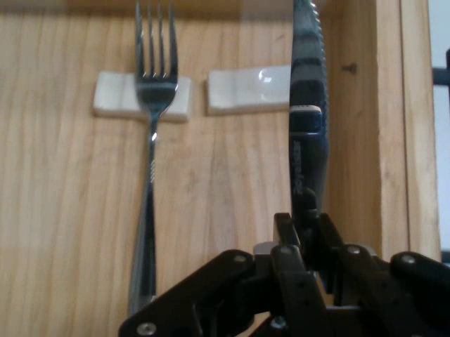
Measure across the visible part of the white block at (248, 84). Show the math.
Actual size ≈ 3.3 cm
Edge pixels: (247, 68), (250, 111)
Size in pixels = √((250 - 247)² + (111 - 68)²) = 43 px
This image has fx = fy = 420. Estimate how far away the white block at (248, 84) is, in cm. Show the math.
Depth = focal length × actual size / size in pixels = 420 × 3.3 / 43 = 32.2 cm
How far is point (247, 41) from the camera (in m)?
0.355
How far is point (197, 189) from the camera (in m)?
0.329
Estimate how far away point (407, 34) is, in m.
0.258
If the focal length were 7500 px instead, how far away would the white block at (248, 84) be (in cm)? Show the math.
Depth = focal length × actual size / size in pixels = 7500 × 3.3 / 43 = 575.6 cm
